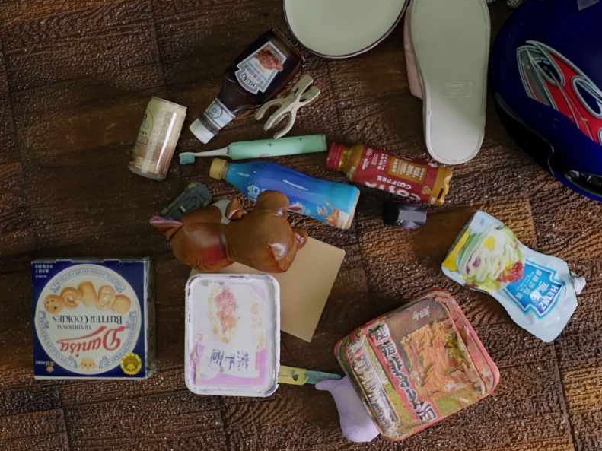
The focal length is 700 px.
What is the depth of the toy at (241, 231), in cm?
98.8
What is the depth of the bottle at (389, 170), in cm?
100.0
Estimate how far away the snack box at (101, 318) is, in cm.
106.1
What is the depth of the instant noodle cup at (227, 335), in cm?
101.6
